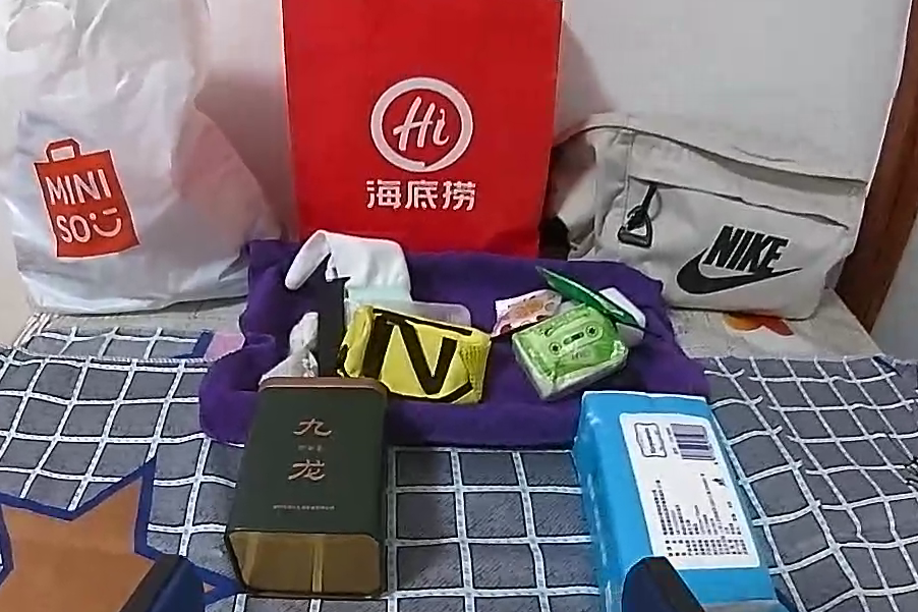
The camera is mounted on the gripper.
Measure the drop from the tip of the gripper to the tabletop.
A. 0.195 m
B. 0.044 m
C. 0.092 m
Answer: A.
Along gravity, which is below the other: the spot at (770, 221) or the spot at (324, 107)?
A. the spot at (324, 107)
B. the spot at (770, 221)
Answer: B.
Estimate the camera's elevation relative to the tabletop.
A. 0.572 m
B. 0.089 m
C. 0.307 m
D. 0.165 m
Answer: C.
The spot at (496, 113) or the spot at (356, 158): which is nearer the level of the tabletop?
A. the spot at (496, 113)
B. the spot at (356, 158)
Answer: B.
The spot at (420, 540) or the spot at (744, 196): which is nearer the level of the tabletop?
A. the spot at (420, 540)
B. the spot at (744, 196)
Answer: A.
